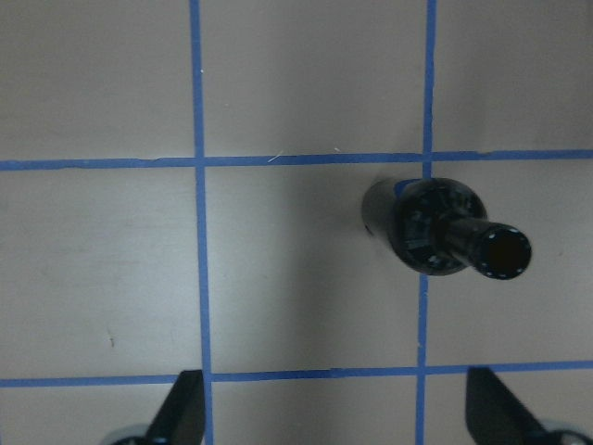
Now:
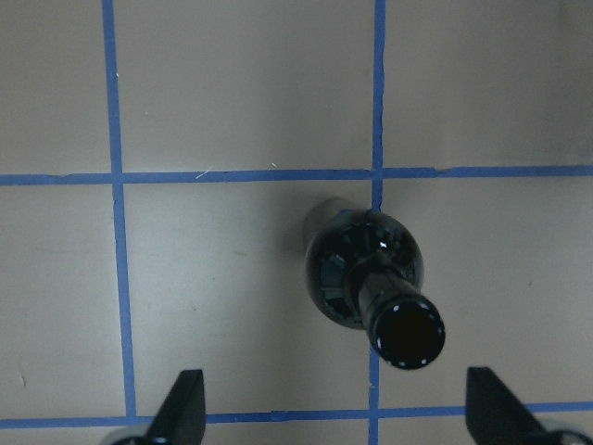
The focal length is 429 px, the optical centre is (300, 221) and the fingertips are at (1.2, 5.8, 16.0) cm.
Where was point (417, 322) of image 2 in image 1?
[511, 245]
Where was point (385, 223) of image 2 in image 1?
[456, 186]
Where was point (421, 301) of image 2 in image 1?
[510, 228]
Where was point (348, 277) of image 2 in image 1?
[434, 229]
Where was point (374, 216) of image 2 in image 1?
[444, 181]
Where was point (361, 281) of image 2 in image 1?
[445, 230]
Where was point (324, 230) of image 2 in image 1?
[403, 196]
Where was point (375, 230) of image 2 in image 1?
[449, 192]
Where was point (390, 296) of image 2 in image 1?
[485, 229]
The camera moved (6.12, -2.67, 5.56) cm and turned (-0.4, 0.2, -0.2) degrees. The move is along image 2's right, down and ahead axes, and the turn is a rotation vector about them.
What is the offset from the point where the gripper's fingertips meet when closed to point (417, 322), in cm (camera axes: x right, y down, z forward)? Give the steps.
Same point in image 1: (511, 245)
Lens distortion: small
Corrected for the turn = (511, 245) rotated by (0.4, -0.2, 0.2) degrees = (509, 243)
Parallax in x = 509 − 417 = 92 px
Pixels from centre = 509 − 300 = 209 px
Depth = (focal length × move right − pixels from centre × move ahead) / parallax = (429 × 6.12 − 209 × 5.56) / 92 = (2625.48 − 1162.04) / 92 = 1463.44 / 92 = 15.9 cm
Right of the camera = (x − centre x) × depth / focal length = (417 − 300) × 15.9 / 429 = 4.3 cm
Down from the camera = (y − centre y) × depth / focal length = (322 − 221) × 15.9 / 429 = 3.7 cm
Offset = (right, down, depth) − fingertips = (4.3, 3.7, 15.9) − (1.2, 5.8, 16.0) = (3.1, -2.1, -0.1) cm
Between the fingers? no
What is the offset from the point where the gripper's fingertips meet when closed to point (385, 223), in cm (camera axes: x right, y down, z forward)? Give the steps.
Same point in image 1: (456, 186)
Lens distortion: small
Corrected for the turn = (456, 186) rotated by (0.4, -0.2, 0.2) degrees = (455, 184)
Parallax in x = 455 − 385 = 70 px
Pixels from centre = 455 − 300 = 155 px
Depth = (focal length × move right − pixels from centre × move ahead) / parallax = (429 × 6.12 − 155 × 5.56) / 70 = (2625.48 − 861.8) / 70 = 1763.68 / 70 = 25.2 cm
Right of the camera = (x − centre x) × depth / focal length = (385 − 300) × 25.2 / 429 = 5.0 cm
Down from the camera = (y − centre y) × depth / focal length = (223 − 221) × 25.2 / 429 = 0.1 cm
Offset = (right, down, depth) − fingertips = (5.0, 0.1, 25.2) − (1.2, 5.8, 16.0) = (3.8, -5.7, 9.2) cm
Between the fingers? no
